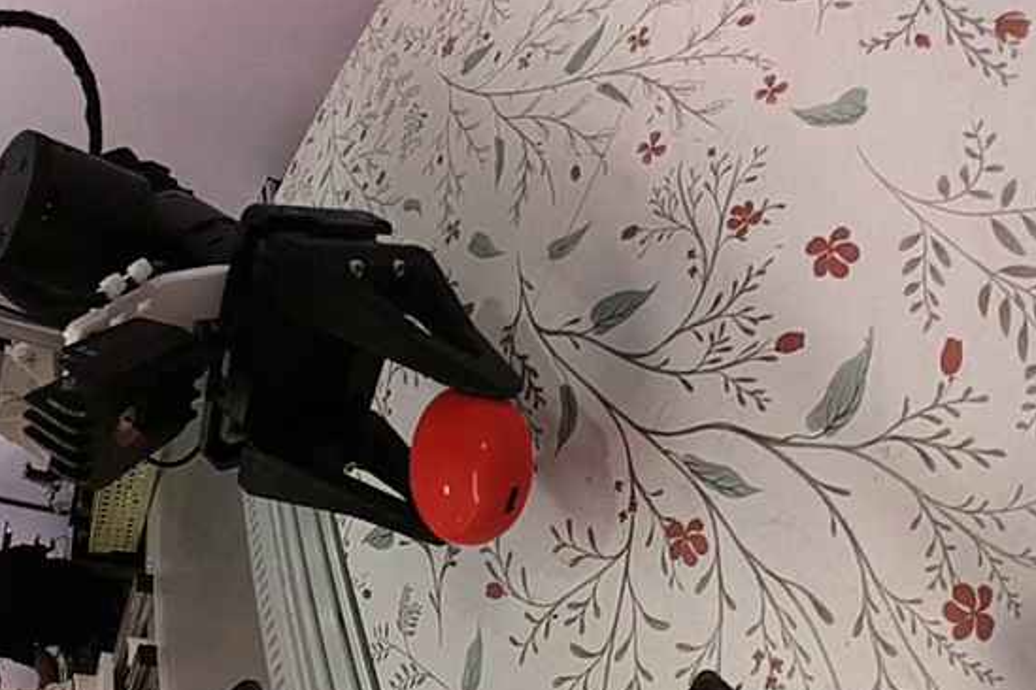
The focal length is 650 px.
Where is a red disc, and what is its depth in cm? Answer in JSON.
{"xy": [470, 453], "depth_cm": 17.9}
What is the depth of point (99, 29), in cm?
53.2
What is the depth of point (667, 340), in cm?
20.7
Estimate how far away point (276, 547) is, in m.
0.43
